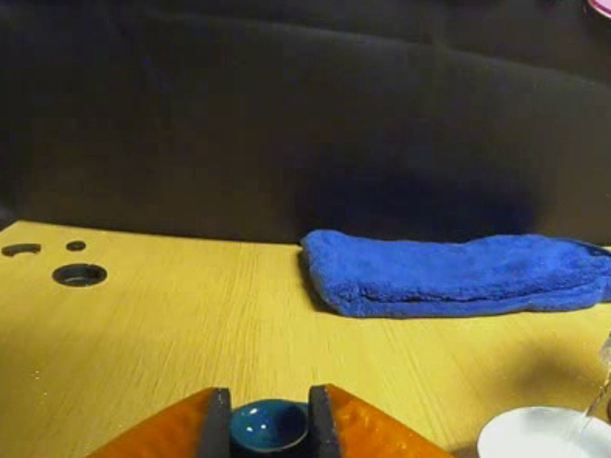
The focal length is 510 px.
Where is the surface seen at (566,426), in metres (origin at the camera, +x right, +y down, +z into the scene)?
(0.151, 0.135, 0.242)

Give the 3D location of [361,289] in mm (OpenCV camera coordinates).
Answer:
(51, 64, 461)

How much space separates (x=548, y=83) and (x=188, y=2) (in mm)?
384

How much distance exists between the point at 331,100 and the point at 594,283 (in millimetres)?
363

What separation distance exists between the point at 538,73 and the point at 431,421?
0.403 meters

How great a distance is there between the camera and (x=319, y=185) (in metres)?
0.546

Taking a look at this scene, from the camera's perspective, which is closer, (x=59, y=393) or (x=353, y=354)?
(x=59, y=393)

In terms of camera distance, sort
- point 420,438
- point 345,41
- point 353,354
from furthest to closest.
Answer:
point 345,41
point 353,354
point 420,438

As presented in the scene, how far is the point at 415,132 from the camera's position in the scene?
508 mm

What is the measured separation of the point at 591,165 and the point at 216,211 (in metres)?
0.458

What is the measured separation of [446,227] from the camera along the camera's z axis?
58.7 centimetres

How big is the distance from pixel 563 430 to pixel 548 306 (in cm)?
24.7

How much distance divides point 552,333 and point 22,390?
1.427 feet

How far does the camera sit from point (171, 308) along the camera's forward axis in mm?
433

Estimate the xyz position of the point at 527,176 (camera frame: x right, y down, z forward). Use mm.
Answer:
(261, -63, 547)

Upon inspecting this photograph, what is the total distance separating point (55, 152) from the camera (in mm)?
505

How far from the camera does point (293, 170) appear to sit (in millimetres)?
533

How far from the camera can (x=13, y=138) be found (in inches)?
19.15

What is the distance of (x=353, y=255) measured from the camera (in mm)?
538

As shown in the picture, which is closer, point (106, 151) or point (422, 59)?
point (422, 59)

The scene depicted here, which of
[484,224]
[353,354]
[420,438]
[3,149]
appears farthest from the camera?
[484,224]

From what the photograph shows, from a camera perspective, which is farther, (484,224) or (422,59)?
(484,224)

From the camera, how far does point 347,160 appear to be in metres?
0.528
